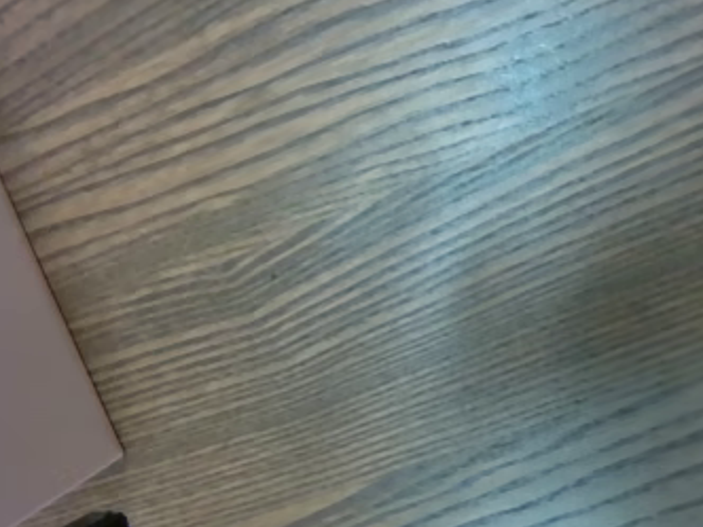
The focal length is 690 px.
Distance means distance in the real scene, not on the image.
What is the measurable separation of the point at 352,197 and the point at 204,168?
53 mm

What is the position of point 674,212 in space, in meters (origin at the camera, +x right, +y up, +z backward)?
(0.100, 0.016, -0.202)

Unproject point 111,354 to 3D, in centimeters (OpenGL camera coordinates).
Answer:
(-8.8, -3.4, -26.9)

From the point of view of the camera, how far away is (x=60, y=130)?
0.262 meters

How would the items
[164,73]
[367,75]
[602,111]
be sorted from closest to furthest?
[602,111], [367,75], [164,73]

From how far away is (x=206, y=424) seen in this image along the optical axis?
0.261 metres

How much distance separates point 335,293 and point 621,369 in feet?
0.326

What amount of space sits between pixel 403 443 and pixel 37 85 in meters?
0.180

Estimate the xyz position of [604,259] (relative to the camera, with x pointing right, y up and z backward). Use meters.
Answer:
(0.081, 0.002, -0.210)

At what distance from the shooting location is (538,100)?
210 mm

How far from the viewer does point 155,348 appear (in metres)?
0.263

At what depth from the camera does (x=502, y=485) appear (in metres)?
0.230

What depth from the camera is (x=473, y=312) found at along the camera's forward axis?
0.226 metres

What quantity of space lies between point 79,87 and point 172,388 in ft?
0.364

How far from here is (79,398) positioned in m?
0.263

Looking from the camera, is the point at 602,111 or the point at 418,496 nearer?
the point at 602,111

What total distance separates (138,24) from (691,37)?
0.179m

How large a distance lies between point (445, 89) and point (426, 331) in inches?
3.11

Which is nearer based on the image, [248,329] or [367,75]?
[367,75]

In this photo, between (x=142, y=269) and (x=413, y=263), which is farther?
(x=142, y=269)

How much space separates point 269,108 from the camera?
0.237 meters

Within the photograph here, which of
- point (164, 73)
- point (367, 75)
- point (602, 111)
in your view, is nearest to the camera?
point (602, 111)

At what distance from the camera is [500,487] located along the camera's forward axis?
9.08 inches
